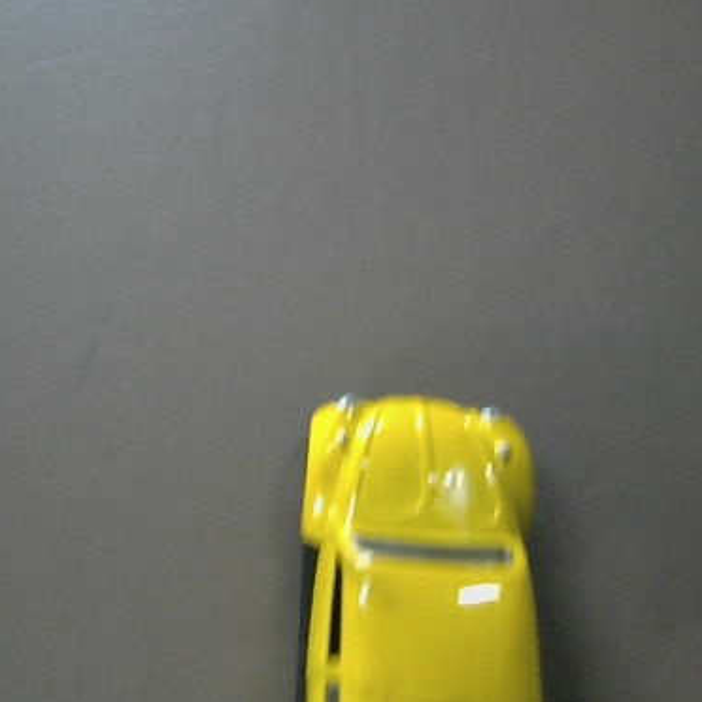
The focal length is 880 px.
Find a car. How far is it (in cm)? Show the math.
Location: (419, 484)
Edges: (316, 561), (527, 559)
Size in the image = sqrt((527 - 316)^2 + (561 - 559)^2) = 211 px
Physical size: about 4.0 cm
Depth = focal length * physical size / size in the image = 880 * 4.0 / 211 = 16.7 cm
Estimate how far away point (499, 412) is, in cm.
21.2
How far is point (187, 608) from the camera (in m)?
0.191
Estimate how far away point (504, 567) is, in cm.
16.2
